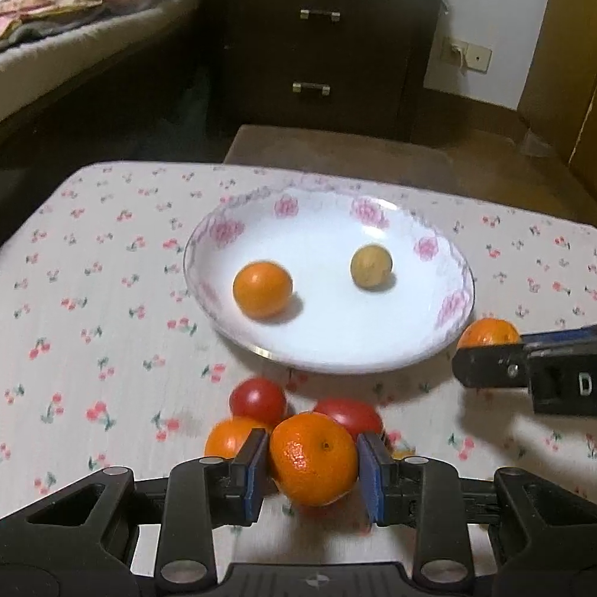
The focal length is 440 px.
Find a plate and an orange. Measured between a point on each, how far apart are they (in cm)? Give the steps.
Plate: at (336, 327), depth ≈ 27.4 cm
Orange: at (312, 454), depth ≈ 13.9 cm
Gap in the image plane ≈ 4.6 cm
Depth gap = 27.4 - 13.9 = 13.5 cm
Straight-line distance = √(gap in the image plane² + depth gap²) = √(4.6² + 13.5²) = 14.3 cm
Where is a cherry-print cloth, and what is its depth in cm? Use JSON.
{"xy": [76, 359], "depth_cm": 23.7}
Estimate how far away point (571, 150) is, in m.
1.008
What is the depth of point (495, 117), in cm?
133.4
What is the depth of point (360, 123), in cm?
104.8
